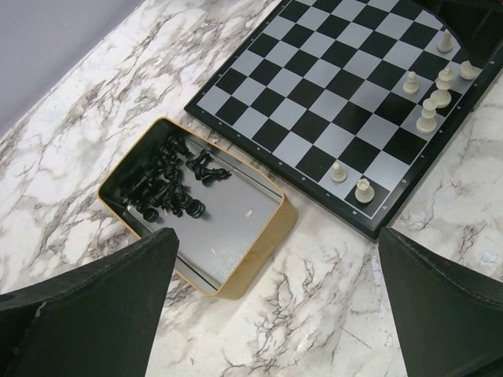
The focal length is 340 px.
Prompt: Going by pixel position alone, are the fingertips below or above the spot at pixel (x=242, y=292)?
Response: Above.

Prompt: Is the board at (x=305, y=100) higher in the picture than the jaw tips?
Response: Yes.

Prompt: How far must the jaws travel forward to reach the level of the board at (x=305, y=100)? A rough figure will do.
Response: About 244mm.

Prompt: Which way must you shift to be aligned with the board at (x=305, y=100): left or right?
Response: Right.

